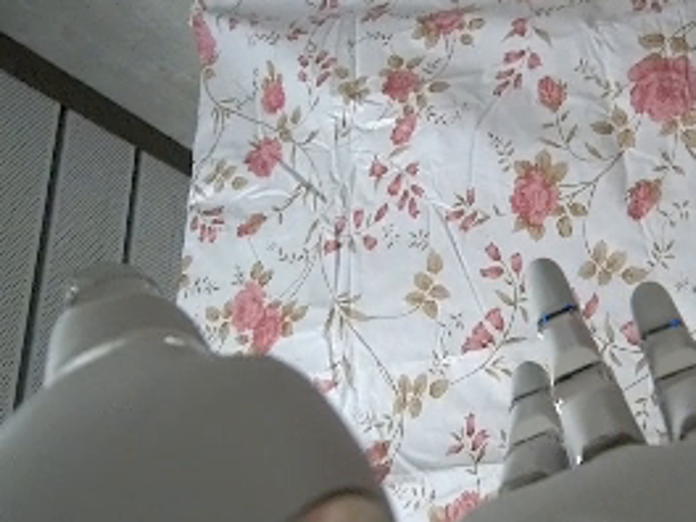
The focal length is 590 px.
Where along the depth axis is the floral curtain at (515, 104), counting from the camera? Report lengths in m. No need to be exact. 0.68 metres
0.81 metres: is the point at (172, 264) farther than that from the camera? yes
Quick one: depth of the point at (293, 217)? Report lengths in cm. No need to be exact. 82 centimetres
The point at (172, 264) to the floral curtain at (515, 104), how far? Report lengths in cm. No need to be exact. 137 centimetres
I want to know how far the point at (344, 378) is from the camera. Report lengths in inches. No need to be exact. 28 inches
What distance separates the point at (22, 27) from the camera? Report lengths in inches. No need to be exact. 63 inches
